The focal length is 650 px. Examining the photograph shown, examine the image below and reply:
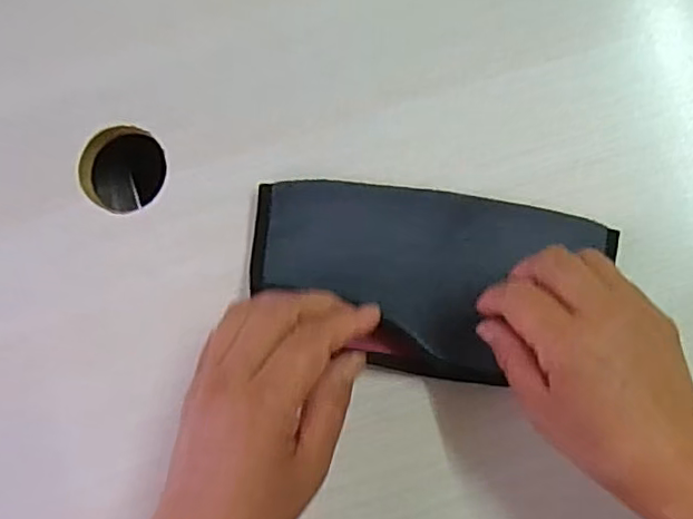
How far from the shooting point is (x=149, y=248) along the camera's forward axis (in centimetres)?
41.9

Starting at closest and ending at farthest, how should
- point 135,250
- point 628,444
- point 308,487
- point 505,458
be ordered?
1. point 628,444
2. point 308,487
3. point 505,458
4. point 135,250

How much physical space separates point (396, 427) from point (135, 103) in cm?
26.1

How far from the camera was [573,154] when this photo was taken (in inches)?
15.46

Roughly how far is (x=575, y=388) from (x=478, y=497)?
13.0 cm

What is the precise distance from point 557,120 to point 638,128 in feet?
0.168

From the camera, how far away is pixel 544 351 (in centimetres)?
29.8

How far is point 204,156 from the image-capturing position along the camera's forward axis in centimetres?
41.8

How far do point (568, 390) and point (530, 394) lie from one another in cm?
2.7

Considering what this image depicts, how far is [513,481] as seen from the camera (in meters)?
0.378

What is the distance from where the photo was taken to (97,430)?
0.406 meters

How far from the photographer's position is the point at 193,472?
0.301m

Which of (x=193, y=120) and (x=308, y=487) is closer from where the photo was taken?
(x=308, y=487)

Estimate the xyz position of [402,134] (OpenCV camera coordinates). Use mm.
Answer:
(36, -79, 412)

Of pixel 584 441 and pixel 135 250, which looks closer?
pixel 584 441

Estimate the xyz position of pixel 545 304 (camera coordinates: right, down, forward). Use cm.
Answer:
(9.8, 2.2, 30.9)

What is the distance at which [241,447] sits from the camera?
29.4 cm

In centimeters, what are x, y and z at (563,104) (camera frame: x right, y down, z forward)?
(13.6, -9.7, 39.5)

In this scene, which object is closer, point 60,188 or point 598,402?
point 598,402

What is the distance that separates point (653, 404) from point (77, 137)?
1.200ft

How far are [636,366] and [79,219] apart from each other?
33.5 centimetres

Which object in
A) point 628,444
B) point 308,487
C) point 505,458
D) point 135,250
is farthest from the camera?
point 135,250

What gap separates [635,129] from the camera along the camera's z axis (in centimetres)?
38.9
